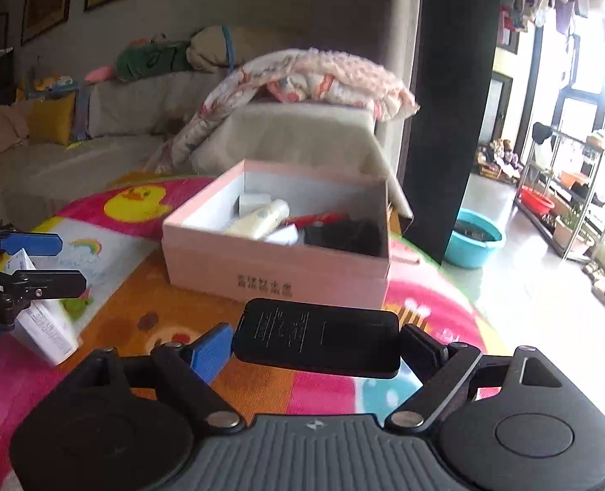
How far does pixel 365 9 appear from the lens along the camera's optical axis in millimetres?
914

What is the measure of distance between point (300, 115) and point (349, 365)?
451 millimetres

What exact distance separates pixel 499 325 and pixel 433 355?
1.202 metres

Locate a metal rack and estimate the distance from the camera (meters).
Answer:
(570, 189), 1.465 meters

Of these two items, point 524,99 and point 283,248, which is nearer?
point 283,248

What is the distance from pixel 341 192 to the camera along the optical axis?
40.8 cm

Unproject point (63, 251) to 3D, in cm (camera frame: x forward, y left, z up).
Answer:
(30.9, 30.2, -0.5)

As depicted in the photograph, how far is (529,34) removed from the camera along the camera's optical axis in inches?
84.80

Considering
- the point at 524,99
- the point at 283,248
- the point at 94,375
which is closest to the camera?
the point at 94,375

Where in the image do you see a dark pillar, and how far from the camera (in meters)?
[449,118], 0.890 meters

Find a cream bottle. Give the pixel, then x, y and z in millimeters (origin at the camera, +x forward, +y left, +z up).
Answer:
(261, 221), at (365, 48, 29)

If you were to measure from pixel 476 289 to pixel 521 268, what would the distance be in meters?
0.440

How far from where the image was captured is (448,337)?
0.839ft

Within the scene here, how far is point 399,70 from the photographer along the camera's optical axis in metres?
0.696

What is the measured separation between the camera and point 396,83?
535 mm

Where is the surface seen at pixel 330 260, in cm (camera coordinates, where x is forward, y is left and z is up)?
(23.5, -2.1, -1.2)

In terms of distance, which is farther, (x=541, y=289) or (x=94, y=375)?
(x=541, y=289)

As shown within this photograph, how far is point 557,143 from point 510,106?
134.5 centimetres

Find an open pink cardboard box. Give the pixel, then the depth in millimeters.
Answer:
[269,275], 253 millimeters

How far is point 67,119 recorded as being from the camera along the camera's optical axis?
3.764 feet

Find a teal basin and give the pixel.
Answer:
(476, 240)

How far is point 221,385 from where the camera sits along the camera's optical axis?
0.201 m
